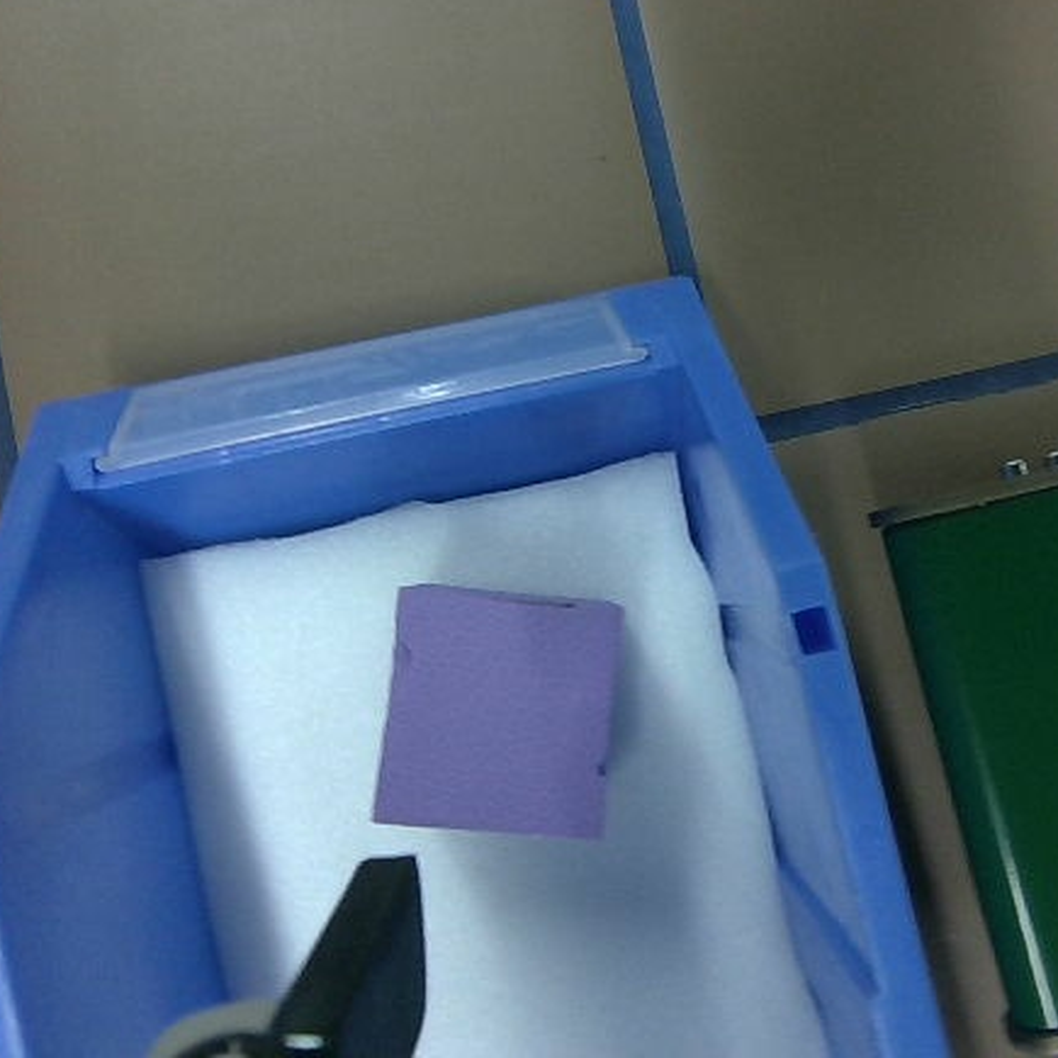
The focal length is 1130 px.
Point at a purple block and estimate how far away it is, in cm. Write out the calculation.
Pixel: (497, 711)
Edges: (489, 832), (513, 595)
Size in the image = √((513 − 489)² + (832 − 595)²) = 238 px
Actual size ≈ 6.1 cm
Distance = focal length × actual size ÷ size in the image = 1130 × 6.1 ÷ 238 = 29.0 cm
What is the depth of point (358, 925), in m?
0.123
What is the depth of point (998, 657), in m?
0.325
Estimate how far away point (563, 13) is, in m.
0.404
